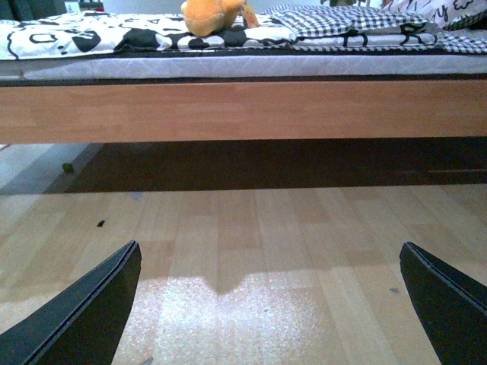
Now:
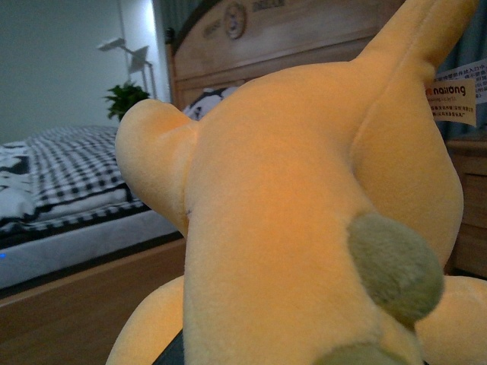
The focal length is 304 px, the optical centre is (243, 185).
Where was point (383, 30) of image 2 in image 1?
out of view
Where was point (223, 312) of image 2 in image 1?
moved
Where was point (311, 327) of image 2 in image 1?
moved
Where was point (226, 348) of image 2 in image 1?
moved
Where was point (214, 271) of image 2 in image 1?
moved
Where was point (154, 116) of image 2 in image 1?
out of view
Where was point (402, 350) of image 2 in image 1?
on the gripper
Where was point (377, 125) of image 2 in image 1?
out of view
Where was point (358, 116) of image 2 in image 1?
out of view
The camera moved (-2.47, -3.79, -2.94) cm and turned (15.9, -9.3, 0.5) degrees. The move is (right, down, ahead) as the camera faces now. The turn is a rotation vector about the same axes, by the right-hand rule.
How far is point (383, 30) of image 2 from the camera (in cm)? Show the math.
Same point in image 1: out of view, so can't triangulate
Depth: about 13.8 cm
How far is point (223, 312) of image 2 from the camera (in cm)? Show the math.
Same point in image 1: it moved, so can't triangulate
Depth: about 6.1 cm
